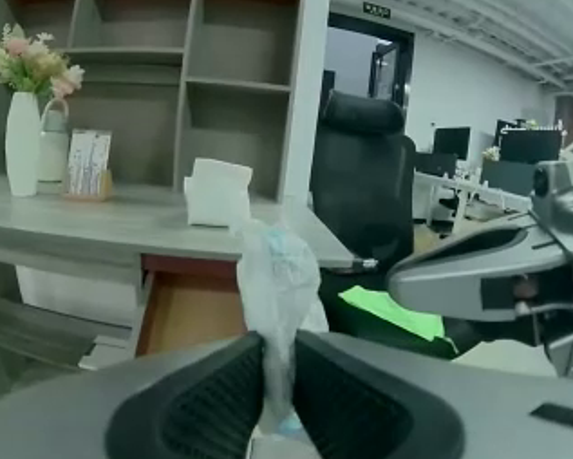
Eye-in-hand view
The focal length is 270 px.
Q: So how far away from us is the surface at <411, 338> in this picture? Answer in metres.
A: 0.618 m
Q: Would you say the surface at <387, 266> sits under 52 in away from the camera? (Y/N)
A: Y
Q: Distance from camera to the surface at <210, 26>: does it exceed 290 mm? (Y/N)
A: Y
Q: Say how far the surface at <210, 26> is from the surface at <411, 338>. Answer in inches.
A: 37.2 in
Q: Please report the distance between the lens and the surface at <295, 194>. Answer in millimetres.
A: 770 mm
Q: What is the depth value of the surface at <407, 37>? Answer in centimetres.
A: 279.4 cm
